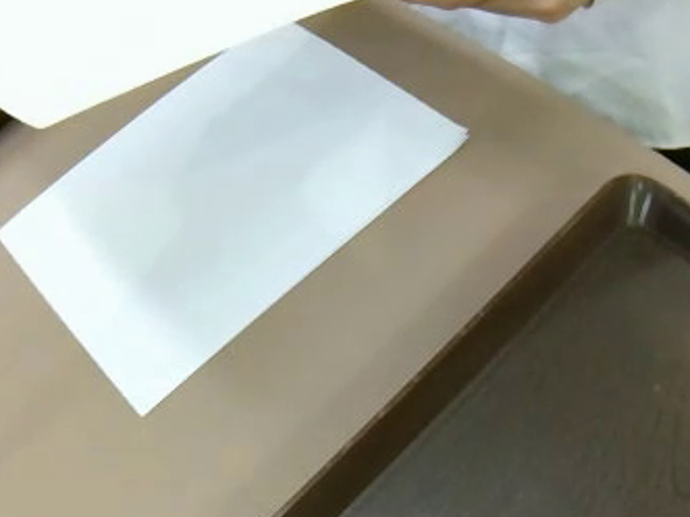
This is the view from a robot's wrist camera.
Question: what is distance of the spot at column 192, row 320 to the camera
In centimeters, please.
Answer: 47.7 cm

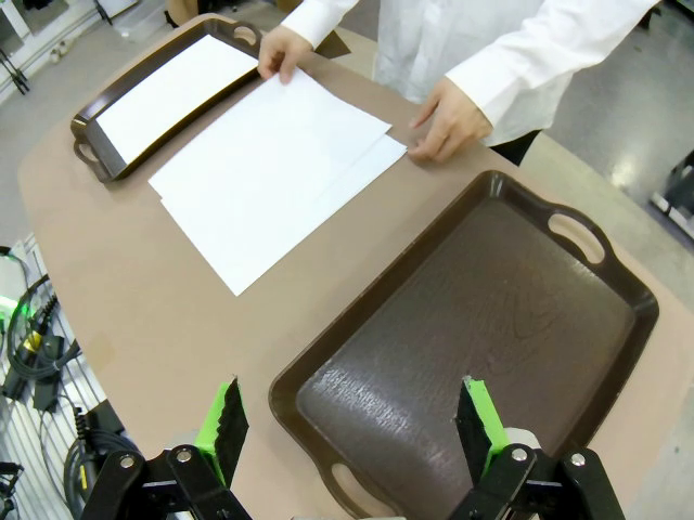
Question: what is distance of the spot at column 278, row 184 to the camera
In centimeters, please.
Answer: 51.1 cm

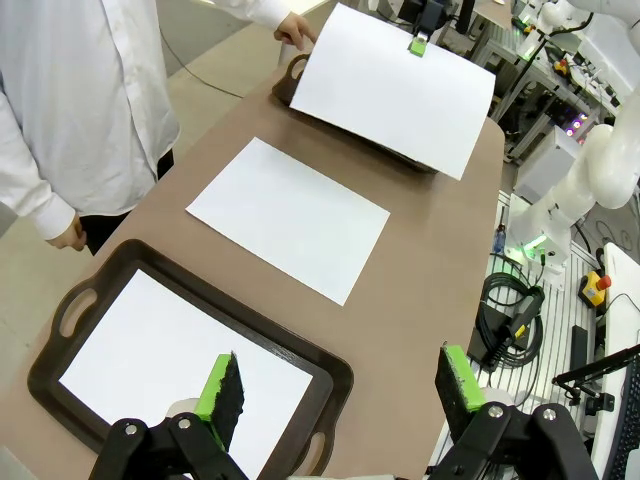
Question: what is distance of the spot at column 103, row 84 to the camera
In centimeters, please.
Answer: 44.9 cm

